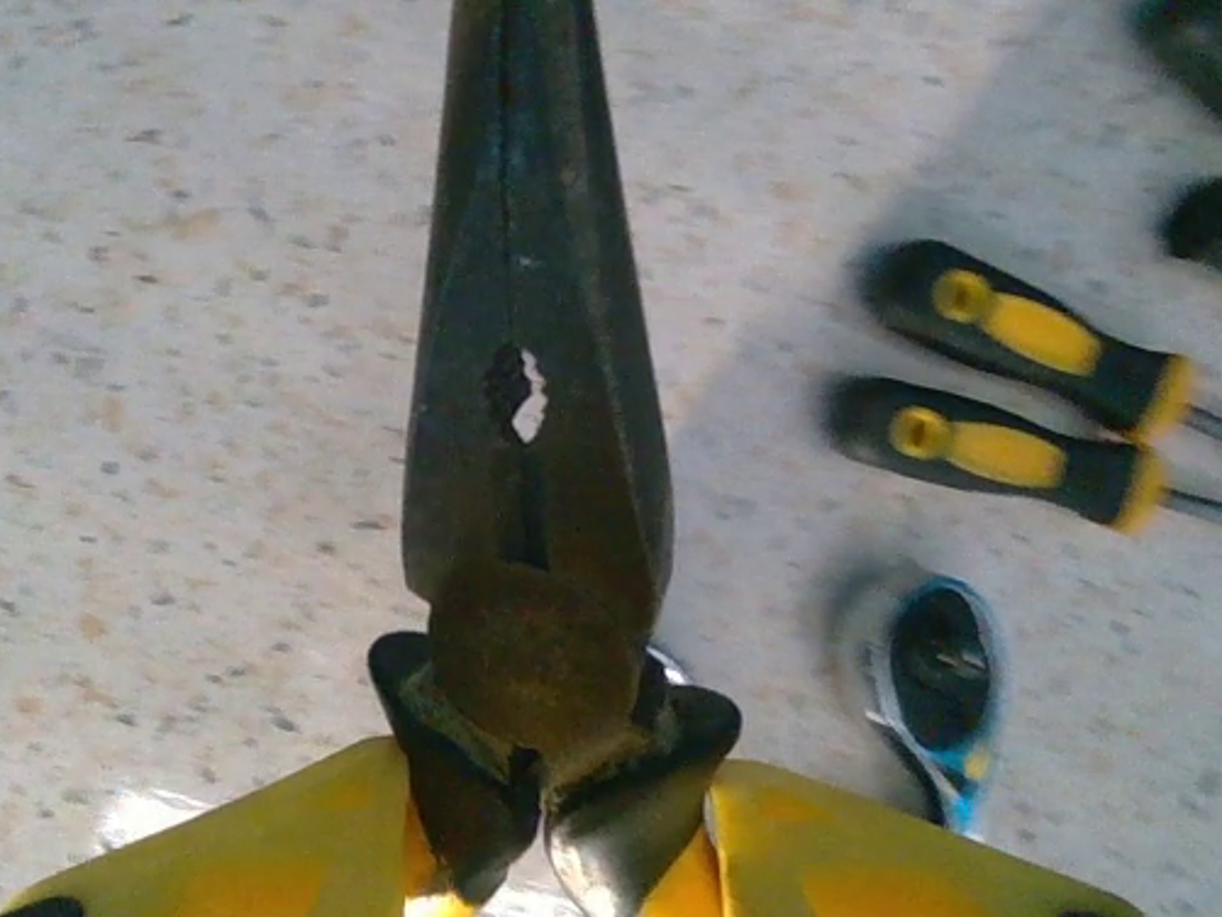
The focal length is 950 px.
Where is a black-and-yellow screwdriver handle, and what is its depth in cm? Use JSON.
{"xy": [935, 293], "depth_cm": 15.4}
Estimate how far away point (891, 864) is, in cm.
7.0
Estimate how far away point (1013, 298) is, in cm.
15.7
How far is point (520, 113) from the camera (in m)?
0.076
